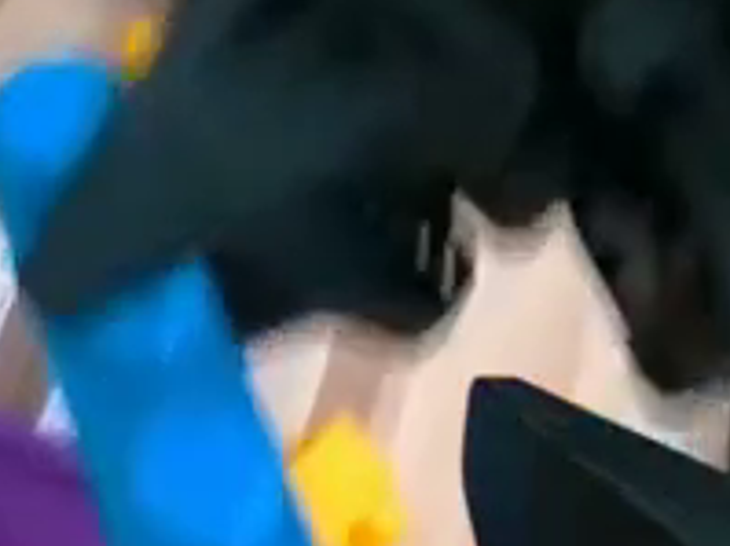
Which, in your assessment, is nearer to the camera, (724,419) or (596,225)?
(596,225)

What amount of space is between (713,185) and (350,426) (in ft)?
1.12

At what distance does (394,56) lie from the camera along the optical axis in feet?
0.61

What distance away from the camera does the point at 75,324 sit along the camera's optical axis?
0.19 metres

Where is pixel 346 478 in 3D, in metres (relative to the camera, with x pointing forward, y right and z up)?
(0.534, -0.010, -0.089)

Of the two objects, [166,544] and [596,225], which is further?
[596,225]

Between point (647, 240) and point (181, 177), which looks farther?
point (647, 240)

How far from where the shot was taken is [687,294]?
23.1 cm

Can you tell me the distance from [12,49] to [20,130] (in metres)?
0.41

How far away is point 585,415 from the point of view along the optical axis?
0.335ft

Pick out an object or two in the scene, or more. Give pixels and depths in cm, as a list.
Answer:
- brick (196, 525): 18.5 cm

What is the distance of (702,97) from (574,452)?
0.15 meters

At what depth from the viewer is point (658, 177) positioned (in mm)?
229

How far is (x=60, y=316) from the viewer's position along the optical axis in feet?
0.61

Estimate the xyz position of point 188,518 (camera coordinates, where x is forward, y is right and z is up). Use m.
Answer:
(0.185, -0.027, -0.038)

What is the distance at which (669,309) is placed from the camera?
0.24 metres

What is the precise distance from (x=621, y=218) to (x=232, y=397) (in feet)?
0.30

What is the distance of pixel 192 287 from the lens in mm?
195
